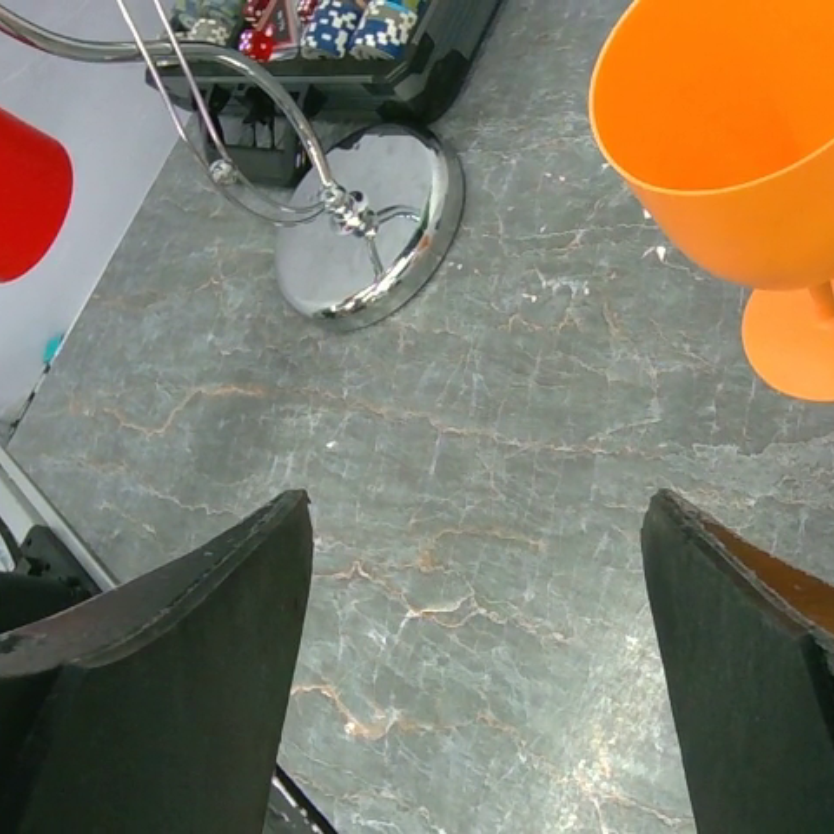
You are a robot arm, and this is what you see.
> Going by the picture alone, is the orange goblet at (756, 122) up or down from the orange foot disc at (822, 360)? Select one.
[A] up
[B] down
A
> Does the gripper overshoot the orange foot disc at (822, 360) with its fingertips when it advances 70 mm in its pointing direction?
[A] Yes
[B] No
B
> Would you say the orange goblet at (756, 122) sits to the right of the claw?
[A] No
[B] Yes
B
> Does a 79 mm forward stroke of the gripper leave the fingertips short of the orange goblet at (756, 122)?
[A] Yes
[B] No
A
> To line up sideways with the orange foot disc at (822, 360), should the gripper move to the left or to the right?
[A] left
[B] right
B
